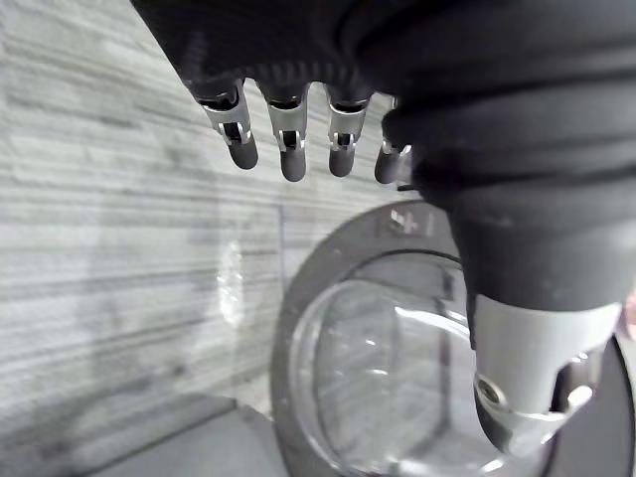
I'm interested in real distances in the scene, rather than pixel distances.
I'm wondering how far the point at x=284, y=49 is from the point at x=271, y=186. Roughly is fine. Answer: 65 centimetres
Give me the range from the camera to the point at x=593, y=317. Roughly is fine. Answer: 6 centimetres
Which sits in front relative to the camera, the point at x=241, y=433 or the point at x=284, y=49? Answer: the point at x=284, y=49
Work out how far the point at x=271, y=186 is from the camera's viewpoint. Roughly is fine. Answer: 70 centimetres
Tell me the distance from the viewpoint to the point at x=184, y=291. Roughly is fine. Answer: 56 centimetres
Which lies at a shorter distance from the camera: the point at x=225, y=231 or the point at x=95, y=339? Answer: the point at x=95, y=339
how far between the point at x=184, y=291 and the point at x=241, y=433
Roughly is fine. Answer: 28 centimetres
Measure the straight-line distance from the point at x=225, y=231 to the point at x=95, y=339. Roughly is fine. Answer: 28 centimetres
